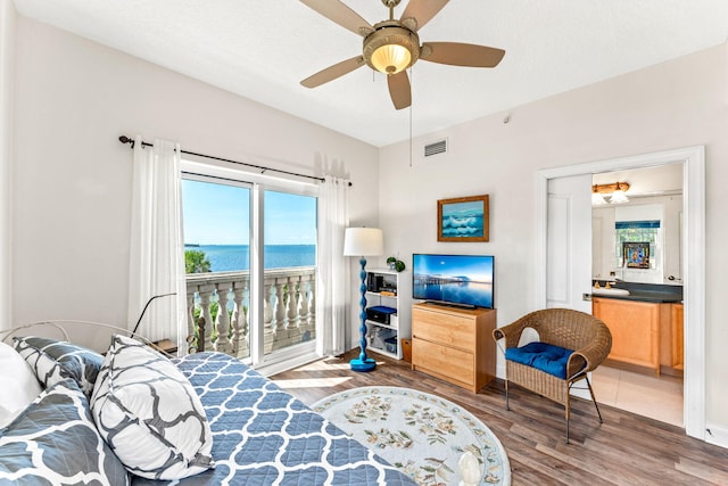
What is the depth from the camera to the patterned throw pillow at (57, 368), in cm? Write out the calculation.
Edge pixels: (12, 344), (102, 365)
Physical span across the view ~ 35.9 cm
Span in pixels = sqrt((102 - 12)**2 + (365 - 344)**2) = 92 px
Focal length ~ 310 px
Depth = focal length * physical span / span in pixels = 310 * 35.9 / 92 = 121.0 cm
